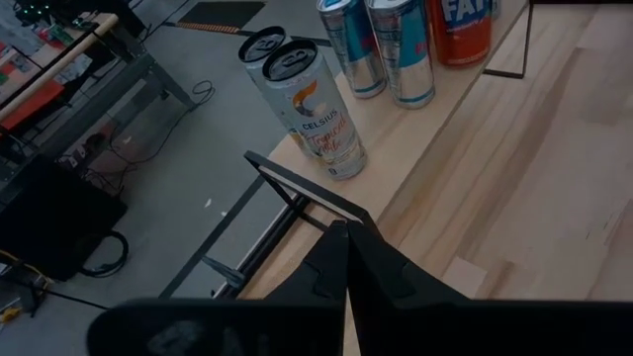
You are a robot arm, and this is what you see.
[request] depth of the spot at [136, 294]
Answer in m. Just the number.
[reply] 1.74
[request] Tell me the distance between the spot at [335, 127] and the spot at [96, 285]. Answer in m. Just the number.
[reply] 2.20
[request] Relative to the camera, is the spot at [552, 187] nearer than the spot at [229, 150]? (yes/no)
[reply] yes
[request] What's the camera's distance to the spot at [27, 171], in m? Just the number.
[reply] 1.86
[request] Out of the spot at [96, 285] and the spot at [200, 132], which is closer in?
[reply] spot at [96, 285]
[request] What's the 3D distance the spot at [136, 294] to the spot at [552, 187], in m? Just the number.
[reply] 1.95
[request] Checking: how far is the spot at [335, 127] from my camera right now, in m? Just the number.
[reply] 0.32
